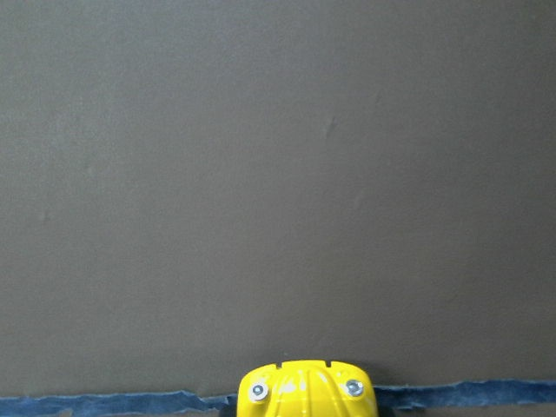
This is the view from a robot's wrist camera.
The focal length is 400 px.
What's the depth of the point at (444, 79) in this frame? Reply in plain English.
=> About 15.7 cm from the camera.
I want to know how far the point at (407, 133) is from the camera. Reply in plain English.
=> Its depth is about 15.8 cm.
Length of the straight line joining the point at (362, 281) and the point at (444, 79)? Reply in plain English.
=> Around 8.5 cm, point to point.
Report the depth value at the point at (362, 281). Reply in plain English.
=> It's 15.8 cm away.
I want to know how far the point at (407, 133) is from the point at (142, 186). Reply in plain English.
=> My estimate is 10.9 cm.
